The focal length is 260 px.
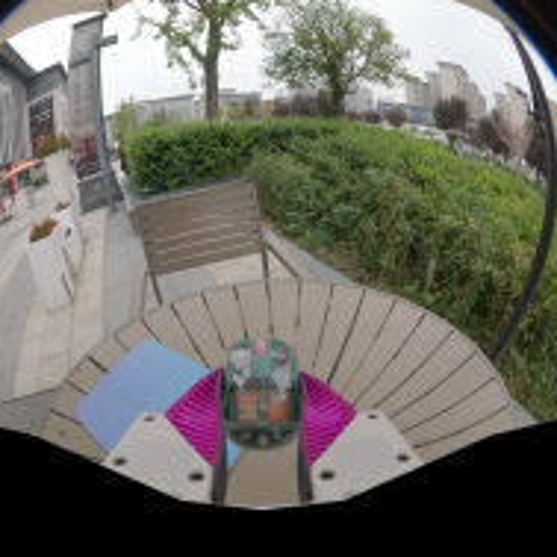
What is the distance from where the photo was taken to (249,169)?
2.736m

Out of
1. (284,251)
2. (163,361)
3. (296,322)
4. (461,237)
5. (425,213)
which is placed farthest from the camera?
(425,213)

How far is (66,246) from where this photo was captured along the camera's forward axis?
1.846m

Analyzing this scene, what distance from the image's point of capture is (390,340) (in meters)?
0.421

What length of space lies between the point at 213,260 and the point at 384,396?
0.807 meters

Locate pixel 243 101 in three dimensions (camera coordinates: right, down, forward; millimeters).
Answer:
(-730, -3962, 4750)

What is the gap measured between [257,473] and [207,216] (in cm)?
89.1

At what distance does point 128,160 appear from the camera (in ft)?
9.029

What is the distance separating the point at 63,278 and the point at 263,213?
2.121 metres

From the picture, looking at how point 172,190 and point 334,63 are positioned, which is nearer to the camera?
point 172,190

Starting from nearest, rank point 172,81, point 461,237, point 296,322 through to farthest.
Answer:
1. point 296,322
2. point 461,237
3. point 172,81

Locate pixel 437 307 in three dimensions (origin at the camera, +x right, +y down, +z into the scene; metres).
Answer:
(0.999, 0.184, 1.383)

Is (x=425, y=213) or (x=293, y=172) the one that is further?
(x=293, y=172)

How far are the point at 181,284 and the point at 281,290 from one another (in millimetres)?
1495

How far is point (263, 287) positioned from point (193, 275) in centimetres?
152.8

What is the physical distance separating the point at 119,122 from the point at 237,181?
330.3 cm

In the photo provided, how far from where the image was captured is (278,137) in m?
3.319

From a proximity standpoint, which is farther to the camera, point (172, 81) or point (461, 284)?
point (172, 81)

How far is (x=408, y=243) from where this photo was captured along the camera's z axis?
5.291ft

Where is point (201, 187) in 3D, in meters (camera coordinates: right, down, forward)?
(-0.936, -1.133, 2.955)

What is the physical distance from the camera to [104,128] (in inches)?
120.69

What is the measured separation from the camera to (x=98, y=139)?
3.025 meters

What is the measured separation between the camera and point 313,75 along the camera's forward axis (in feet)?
15.280
